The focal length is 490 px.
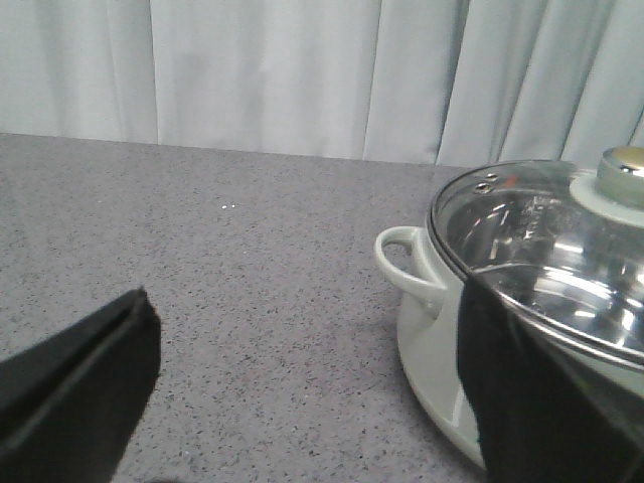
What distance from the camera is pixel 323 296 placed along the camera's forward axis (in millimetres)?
479

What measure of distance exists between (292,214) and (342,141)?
0.21m

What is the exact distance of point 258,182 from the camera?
683mm

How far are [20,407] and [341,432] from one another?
12.38 inches

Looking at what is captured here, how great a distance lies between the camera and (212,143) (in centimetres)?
76.9

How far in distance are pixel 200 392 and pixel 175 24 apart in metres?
0.51

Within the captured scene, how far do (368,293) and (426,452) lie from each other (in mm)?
173

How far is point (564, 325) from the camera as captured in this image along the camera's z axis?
0.842ft

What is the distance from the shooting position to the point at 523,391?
8.5 centimetres

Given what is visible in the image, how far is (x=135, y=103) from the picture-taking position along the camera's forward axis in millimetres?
734

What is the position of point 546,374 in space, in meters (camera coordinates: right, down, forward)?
(0.036, 0.025, 0.080)

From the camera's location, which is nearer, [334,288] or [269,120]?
[334,288]

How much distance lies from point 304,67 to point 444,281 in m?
0.49

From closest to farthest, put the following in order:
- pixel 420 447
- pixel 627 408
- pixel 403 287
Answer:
pixel 627 408 → pixel 403 287 → pixel 420 447

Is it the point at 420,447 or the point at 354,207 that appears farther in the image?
the point at 354,207

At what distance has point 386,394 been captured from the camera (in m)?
0.38

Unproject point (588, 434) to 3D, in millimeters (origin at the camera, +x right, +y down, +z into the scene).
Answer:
(38, 31, 71)

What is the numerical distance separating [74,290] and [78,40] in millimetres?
404

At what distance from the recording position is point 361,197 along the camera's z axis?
0.66 m

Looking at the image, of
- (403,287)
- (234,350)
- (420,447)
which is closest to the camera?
(403,287)

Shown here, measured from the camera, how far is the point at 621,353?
24.3cm

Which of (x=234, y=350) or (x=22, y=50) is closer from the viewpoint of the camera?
(x=234, y=350)

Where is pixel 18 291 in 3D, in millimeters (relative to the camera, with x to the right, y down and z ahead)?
(-277, 66, 453)
